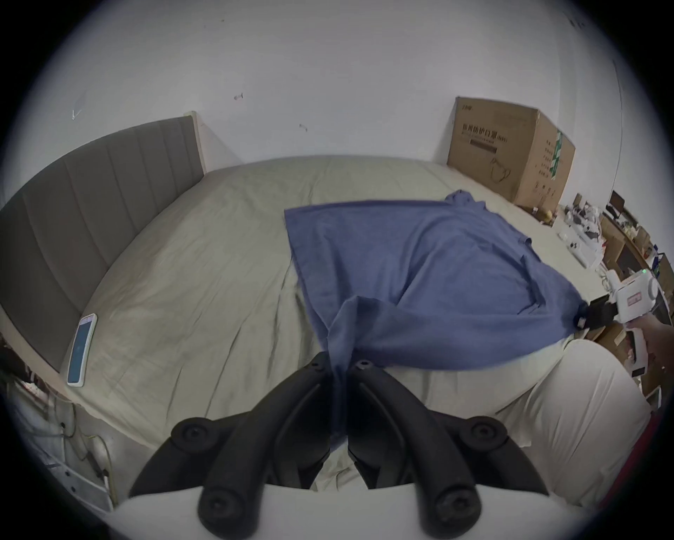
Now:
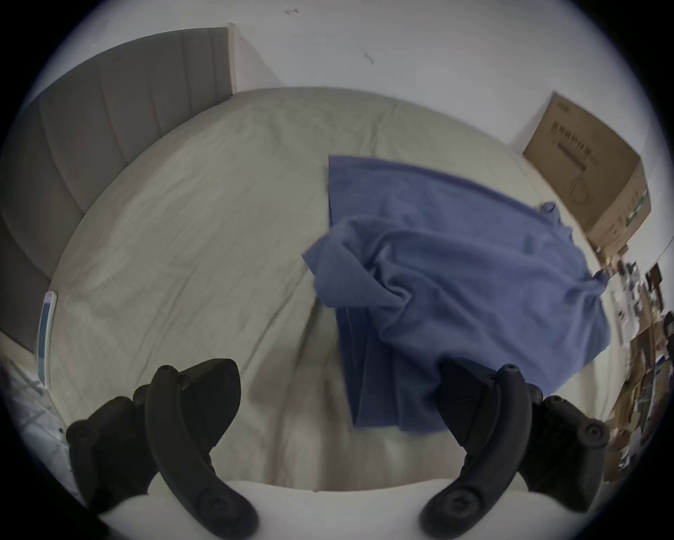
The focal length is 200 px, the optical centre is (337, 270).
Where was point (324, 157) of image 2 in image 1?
[282, 211]
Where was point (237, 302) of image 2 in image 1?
[251, 275]
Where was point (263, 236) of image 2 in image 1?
[258, 251]
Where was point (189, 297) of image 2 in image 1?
[226, 280]
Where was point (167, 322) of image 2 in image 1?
[214, 292]
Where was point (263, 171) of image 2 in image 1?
[249, 225]
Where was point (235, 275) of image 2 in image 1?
[248, 267]
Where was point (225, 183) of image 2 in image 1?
[229, 234]
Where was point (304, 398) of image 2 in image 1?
[286, 300]
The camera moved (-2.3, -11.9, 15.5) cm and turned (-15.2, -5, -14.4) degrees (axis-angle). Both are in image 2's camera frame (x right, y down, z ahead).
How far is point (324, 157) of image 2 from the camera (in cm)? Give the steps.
In image 1: (282, 211)
Lens distortion: too large to triangulate
Depth ≈ 23.7 cm
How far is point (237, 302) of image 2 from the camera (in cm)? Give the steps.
In image 1: (251, 275)
Lens distortion: too large to triangulate
Depth ≈ 12.9 cm
